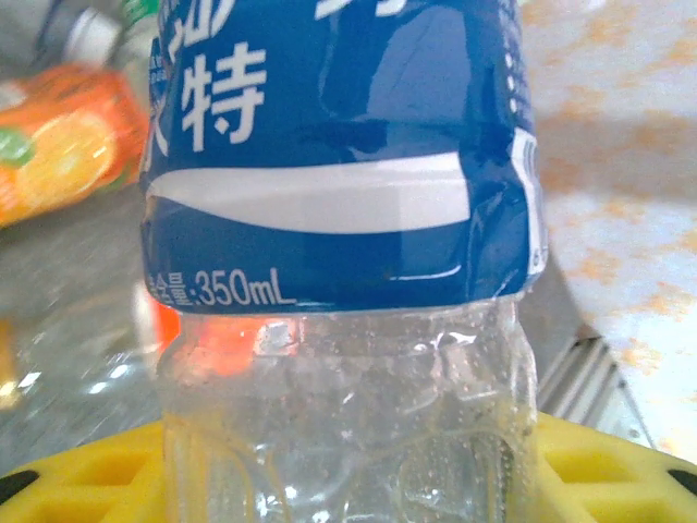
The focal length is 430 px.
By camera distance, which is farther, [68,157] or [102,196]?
[102,196]

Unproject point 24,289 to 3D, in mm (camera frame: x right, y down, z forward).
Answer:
(-165, 14, 219)

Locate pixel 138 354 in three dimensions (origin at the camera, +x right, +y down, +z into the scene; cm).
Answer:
(-11.7, 5.3, 24.4)

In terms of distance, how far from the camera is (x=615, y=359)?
0.62 meters

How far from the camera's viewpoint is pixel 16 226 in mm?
224

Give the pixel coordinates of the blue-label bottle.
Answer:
(338, 154)

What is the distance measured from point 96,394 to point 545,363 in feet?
1.56

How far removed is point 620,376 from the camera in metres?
0.63

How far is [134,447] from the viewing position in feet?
0.24

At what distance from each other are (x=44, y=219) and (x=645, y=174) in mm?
622

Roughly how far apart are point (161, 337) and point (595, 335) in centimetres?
60.7

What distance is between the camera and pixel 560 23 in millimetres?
538

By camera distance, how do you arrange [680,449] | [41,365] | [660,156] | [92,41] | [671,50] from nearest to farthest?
[41,365] < [92,41] < [671,50] < [660,156] < [680,449]

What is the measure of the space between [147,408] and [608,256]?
596 mm

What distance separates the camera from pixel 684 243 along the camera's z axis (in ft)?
1.72

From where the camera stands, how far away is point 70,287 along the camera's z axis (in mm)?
232

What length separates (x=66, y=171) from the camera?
19.7cm

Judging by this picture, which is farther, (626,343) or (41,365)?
(626,343)
